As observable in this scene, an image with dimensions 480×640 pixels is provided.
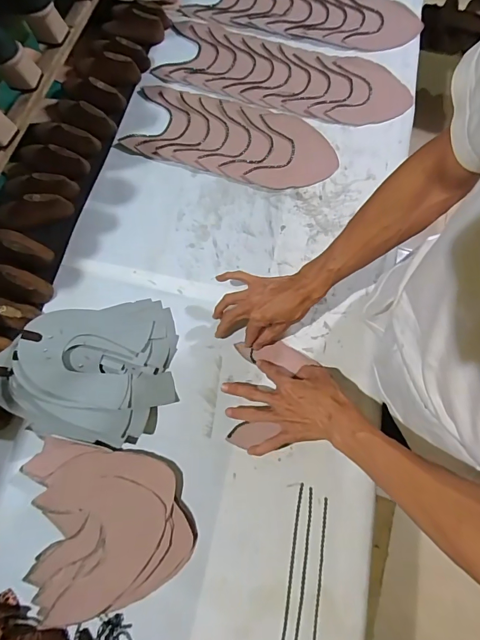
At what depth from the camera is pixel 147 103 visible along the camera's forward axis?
0.735 m

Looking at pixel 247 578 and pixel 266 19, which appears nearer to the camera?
pixel 247 578

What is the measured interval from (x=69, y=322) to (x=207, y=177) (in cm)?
35.1

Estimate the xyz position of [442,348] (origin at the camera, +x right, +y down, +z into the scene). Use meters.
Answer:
(0.192, 0.024, 0.358)

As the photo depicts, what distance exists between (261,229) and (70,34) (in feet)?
1.672

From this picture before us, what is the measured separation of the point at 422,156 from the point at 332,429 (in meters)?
0.336

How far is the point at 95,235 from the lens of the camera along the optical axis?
67.8cm

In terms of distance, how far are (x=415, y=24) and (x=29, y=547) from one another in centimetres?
118.7

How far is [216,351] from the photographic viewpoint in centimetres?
64.3

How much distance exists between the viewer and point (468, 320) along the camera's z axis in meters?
0.305

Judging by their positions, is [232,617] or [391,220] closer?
[391,220]

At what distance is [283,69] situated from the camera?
0.723 meters

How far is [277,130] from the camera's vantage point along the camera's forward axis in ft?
2.310

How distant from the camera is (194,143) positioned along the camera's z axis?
704mm

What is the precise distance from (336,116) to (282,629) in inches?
32.74

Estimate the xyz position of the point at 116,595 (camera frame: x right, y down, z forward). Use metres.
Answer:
(-0.160, 0.352, 0.578)

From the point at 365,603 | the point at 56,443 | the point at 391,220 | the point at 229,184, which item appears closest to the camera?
the point at 391,220

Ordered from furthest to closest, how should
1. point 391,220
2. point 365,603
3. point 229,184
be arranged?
point 229,184 → point 365,603 → point 391,220

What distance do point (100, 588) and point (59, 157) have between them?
669mm

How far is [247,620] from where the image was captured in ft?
1.892

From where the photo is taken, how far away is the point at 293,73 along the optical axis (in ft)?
2.376

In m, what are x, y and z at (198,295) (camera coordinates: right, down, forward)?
(-0.070, -0.048, 0.665)
